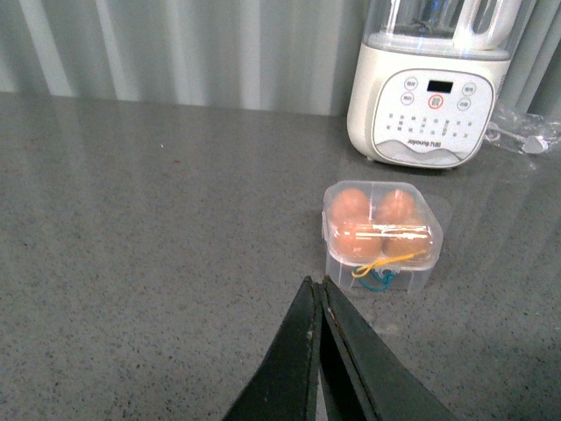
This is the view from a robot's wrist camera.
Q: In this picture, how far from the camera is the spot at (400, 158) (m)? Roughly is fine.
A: 0.51 m
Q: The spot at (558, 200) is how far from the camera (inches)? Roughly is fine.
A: 19 in
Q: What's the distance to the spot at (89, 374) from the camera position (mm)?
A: 237 mm
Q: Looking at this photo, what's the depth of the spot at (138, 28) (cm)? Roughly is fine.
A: 69 cm
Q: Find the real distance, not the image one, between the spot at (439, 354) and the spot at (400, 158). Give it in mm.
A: 316 mm
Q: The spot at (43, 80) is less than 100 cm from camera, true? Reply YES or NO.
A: YES
